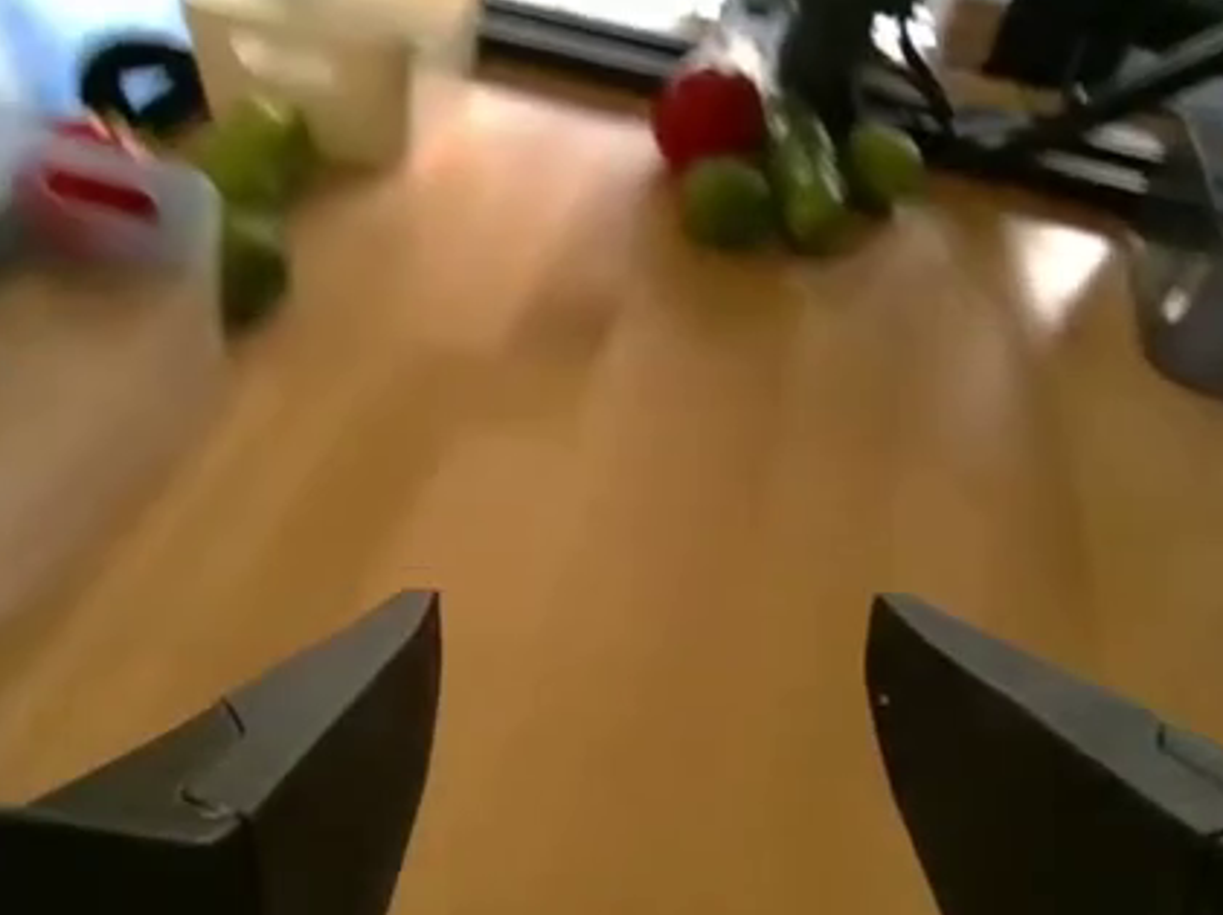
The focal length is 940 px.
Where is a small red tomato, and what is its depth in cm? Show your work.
Location: (704, 117)
Edge pixels: (655, 126), (760, 101)
Apparent size = √((760 - 655)² + (126 - 101)²) = 108 px
True size ≈ 6.4 cm
Distance from the camera = focal length · true size / apparent size = 940 · 6.4 / 108 = 55.7 cm
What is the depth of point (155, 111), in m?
0.553
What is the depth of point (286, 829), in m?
0.060
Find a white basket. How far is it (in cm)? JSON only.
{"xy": [71, 352], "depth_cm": 42.7}
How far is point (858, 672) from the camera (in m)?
0.091
